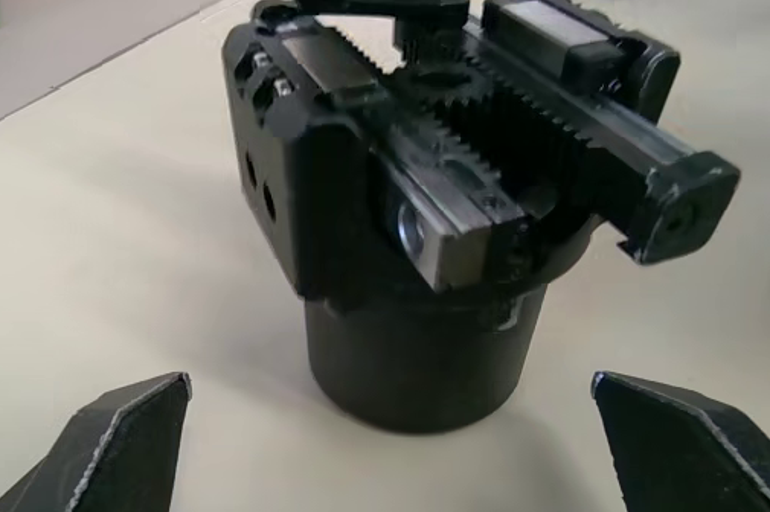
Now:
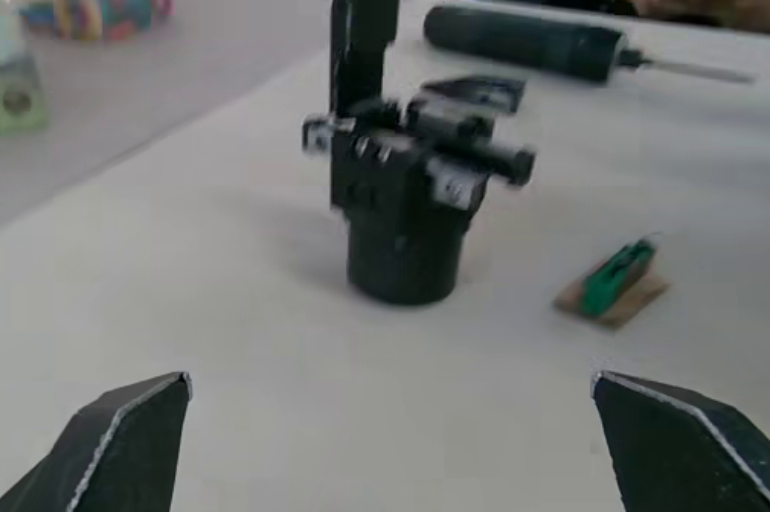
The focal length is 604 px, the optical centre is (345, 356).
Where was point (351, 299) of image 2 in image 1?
hidden
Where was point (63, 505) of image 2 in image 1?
on the gripper
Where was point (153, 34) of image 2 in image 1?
out of view
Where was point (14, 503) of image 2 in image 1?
on the gripper
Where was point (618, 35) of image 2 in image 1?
out of view
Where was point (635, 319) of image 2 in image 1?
out of view
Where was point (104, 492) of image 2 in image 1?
on the gripper
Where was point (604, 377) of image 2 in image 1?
on the gripper
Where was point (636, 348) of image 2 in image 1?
out of view
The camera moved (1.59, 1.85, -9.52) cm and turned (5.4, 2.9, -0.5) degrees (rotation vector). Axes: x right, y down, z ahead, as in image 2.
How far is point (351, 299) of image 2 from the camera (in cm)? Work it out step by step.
Match in image 1: hidden, so can't triangulate
Estimated depth ≈ 25.9 cm
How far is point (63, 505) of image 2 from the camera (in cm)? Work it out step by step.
Match in image 1: it moves with the camera, so can't triangulate
Estimated depth ≈ 6.2 cm
